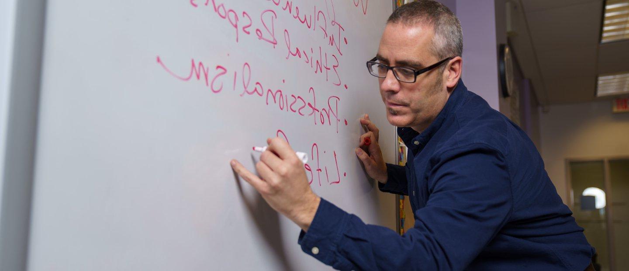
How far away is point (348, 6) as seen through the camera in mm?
1012

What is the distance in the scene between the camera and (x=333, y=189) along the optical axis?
0.88m

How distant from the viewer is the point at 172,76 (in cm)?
53

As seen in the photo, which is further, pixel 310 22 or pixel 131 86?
pixel 310 22

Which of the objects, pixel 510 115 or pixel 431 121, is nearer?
pixel 431 121

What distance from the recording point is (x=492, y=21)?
2330 millimetres

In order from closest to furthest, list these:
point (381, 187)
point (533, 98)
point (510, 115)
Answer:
point (381, 187), point (510, 115), point (533, 98)

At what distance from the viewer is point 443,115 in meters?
0.88

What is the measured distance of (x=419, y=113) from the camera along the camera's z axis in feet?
2.93

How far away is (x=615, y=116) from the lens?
5.72 metres

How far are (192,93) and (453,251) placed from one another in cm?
42

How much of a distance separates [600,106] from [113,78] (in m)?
6.78

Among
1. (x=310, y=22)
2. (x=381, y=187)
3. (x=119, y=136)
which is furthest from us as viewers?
(x=381, y=187)

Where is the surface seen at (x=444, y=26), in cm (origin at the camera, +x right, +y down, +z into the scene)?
(26, -22, 87)

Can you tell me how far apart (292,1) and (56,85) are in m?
0.48

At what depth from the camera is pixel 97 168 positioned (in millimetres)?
438

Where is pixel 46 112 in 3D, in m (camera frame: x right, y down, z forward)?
(-0.25, -0.02, 0.39)

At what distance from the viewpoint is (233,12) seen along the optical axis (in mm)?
640

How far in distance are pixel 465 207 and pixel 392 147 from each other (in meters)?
0.68

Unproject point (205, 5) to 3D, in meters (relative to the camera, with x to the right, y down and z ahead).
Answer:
(-0.15, -0.18, 0.59)

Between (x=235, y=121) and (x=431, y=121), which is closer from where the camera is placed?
(x=235, y=121)

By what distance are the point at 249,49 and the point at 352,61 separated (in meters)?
0.41

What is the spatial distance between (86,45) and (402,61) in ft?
1.88
